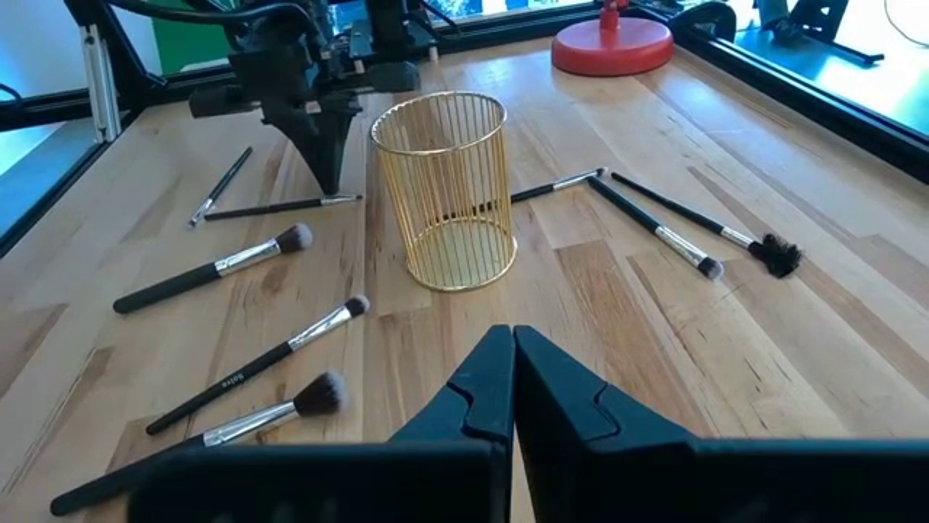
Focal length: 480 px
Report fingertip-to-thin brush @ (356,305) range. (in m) 0.214 m
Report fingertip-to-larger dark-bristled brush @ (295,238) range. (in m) 0.296 m
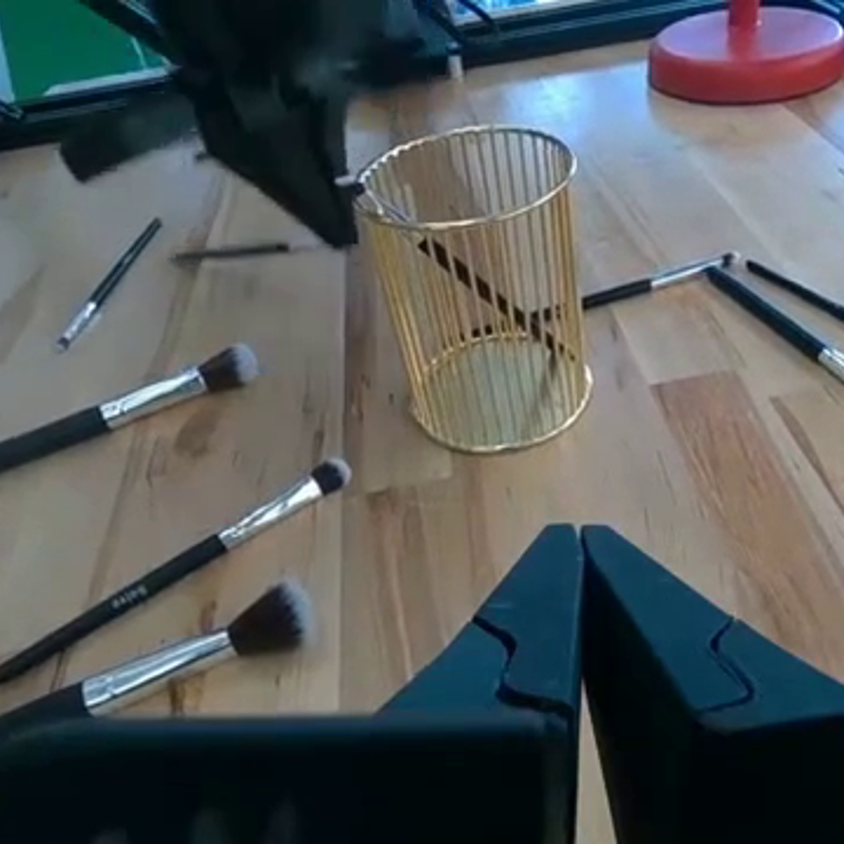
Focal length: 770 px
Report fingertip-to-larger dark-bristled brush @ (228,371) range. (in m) 0.293 m
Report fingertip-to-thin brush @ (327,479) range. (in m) 0.211 m
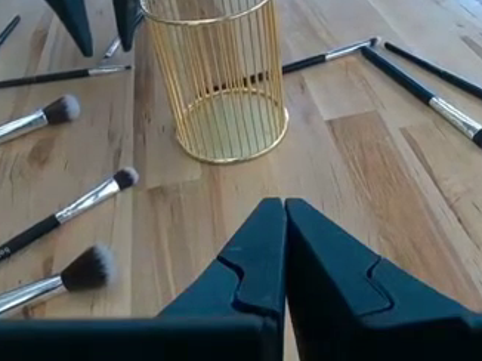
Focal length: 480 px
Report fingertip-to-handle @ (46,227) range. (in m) 0.217 m
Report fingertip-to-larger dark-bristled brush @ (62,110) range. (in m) 0.296 m
